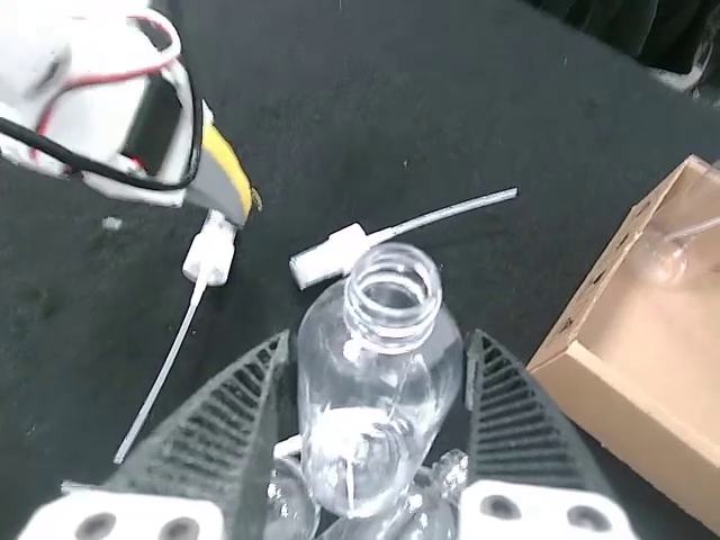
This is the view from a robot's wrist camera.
1. From the camera's point of view, which is nearer: the surface at (106,506) or the uncapped bottle at pixel (383,350)? Answer in a sentence.
The surface at (106,506) is closer to the camera.
2. Tell me the distance from the viewpoint to the surface at (475,141). [millimeters] Answer in a sentence.
It's roughly 339 mm from the lens.
3. distance from camera to the surface at (230,258) (millimeters)? Tell me briefly.
Depth: 273 mm.
4. Is the separation between the surface at (646,444) and the camera under 130 mm? (yes/no)
no
